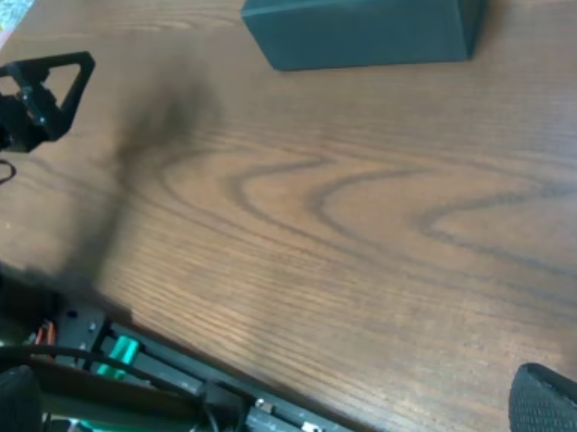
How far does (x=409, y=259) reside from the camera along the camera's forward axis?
37.1cm

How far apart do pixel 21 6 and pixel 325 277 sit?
95.5 centimetres

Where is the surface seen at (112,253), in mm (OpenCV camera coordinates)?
(-191, 41, 516)

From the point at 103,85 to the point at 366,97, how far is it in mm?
413

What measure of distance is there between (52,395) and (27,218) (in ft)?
1.495

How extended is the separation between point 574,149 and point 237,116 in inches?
12.57

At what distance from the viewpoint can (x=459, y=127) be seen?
0.406 meters

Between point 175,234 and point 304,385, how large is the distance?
210 mm

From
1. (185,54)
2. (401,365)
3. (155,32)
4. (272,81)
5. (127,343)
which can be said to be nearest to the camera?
(401,365)

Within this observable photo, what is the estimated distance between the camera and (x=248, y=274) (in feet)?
1.402

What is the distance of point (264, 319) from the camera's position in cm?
40.0

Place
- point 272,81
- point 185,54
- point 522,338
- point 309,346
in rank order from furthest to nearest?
1. point 185,54
2. point 272,81
3. point 309,346
4. point 522,338

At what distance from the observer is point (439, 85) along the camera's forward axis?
435mm

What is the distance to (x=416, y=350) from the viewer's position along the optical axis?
0.338 m

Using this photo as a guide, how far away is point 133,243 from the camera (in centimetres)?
50.8

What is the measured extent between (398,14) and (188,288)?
0.992ft

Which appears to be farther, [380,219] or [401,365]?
[380,219]

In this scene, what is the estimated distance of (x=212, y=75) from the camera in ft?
1.919

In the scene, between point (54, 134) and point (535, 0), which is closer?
point (54, 134)

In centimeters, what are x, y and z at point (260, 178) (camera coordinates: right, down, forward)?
(-2.8, -3.7, 47.4)

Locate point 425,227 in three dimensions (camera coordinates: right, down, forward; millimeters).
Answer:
(105, 9, 379)

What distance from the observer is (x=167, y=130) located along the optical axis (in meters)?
0.574

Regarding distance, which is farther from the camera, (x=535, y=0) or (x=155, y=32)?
(x=155, y=32)
